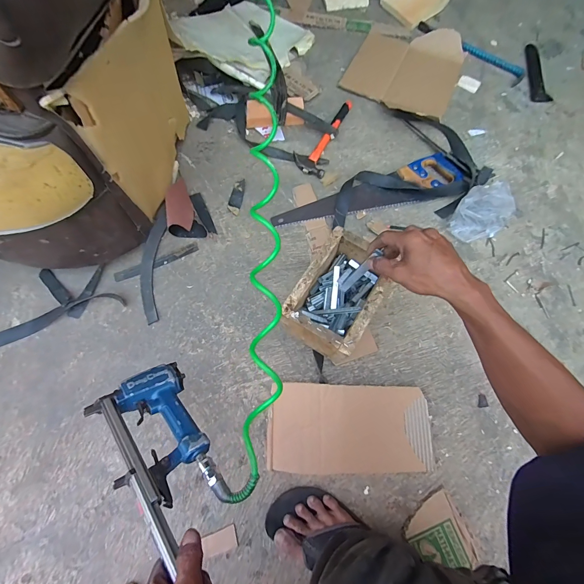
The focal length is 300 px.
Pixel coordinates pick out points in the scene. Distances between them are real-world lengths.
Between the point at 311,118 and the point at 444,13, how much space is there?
0.612m

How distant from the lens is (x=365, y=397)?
1.967 ft

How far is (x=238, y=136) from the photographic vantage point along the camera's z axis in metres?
0.822

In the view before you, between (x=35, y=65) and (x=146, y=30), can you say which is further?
(x=146, y=30)

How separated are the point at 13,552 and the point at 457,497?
811mm

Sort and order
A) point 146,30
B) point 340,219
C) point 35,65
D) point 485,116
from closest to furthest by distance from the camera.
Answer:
point 35,65
point 146,30
point 340,219
point 485,116

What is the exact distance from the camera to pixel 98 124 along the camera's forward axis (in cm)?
46.6

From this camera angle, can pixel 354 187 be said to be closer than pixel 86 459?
No

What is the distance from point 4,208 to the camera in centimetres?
44.3

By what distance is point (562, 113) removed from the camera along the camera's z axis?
846 mm

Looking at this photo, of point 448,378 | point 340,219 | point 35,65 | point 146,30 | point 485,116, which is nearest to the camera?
point 35,65

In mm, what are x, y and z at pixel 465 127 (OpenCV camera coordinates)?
(479, -453, 836)

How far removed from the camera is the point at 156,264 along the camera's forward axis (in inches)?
27.94

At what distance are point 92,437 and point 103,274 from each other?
1.129ft

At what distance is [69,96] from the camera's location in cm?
41.3

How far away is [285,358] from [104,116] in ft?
1.750

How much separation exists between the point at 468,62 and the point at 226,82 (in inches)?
28.00

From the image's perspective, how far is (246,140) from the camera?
81.8 cm

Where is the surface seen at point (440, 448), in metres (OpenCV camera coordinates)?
(0.297, 0.313, 0.605)

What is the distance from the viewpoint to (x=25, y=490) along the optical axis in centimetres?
56.5

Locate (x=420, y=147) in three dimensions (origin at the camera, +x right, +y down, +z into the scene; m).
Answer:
(0.344, -0.387, 0.811)

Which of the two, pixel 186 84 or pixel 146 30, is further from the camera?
pixel 186 84

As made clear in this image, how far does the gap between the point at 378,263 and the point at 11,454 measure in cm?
76.8
